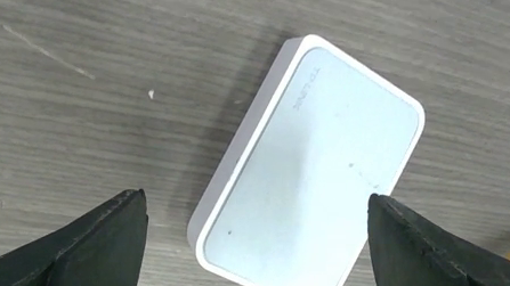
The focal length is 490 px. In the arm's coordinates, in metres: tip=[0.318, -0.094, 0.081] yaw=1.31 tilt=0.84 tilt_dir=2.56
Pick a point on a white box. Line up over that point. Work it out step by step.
White box: at (329, 132)
Going straight down, the gripper lands at: (211, 179)
Offset right in the picture ≈ 0.047 m
Offset up in the picture ≈ 0.020 m
Picture right, in the arm's axes = (cos(yaw), sin(yaw)) = (cos(1.31), sin(1.31)) = (0.258, 0.966)
Picture up, in the arm's axes = (-sin(yaw), cos(yaw)) = (-0.966, 0.258)
Move = offset right × picture right + offset up × picture up = 0.047 × (0.258, 0.966) + 0.020 × (-0.966, 0.258) = (-0.007, 0.051) m
New position = tip + move = (0.318, -0.094) + (-0.007, 0.051) = (0.311, -0.043) m
Distance to move = √((-0.007)² + 0.051²) = 0.051 m
Already lined up (within 0.02 m)? 0.051 ≥ 0.02, so no
